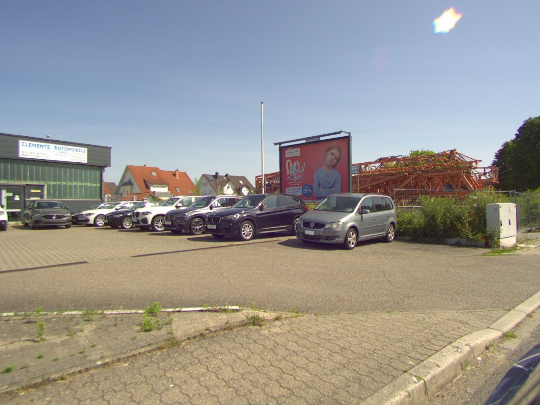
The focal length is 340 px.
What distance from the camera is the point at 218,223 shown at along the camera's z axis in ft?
36.6

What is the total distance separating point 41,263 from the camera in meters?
7.01

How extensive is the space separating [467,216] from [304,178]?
669 centimetres

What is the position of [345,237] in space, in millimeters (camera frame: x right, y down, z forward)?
(2167, 948, 9717)

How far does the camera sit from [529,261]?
327 inches

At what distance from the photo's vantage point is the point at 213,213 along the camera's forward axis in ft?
38.0

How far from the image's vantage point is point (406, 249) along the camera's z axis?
1006 centimetres

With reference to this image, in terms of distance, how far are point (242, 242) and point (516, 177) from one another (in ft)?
202

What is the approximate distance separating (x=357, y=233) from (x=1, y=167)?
21.1 m

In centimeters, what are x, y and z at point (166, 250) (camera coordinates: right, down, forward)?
(-275, 123, 884)

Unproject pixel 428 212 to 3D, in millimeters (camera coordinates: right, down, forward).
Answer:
(5720, 356, 12359)

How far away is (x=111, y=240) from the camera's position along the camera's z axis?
36.6 ft

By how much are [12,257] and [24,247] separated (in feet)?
7.10

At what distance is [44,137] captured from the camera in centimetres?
2094

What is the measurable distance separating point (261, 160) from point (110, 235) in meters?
7.74

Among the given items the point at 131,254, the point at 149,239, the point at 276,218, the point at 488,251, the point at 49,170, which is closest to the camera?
the point at 131,254

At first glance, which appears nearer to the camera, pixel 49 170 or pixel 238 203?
pixel 238 203

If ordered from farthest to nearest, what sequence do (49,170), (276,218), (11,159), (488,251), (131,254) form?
(49,170) → (11,159) → (276,218) → (488,251) → (131,254)

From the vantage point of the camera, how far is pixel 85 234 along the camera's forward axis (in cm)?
1304

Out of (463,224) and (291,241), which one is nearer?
(291,241)

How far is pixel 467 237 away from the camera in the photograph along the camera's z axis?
38.0ft

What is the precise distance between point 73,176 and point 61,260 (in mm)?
17873
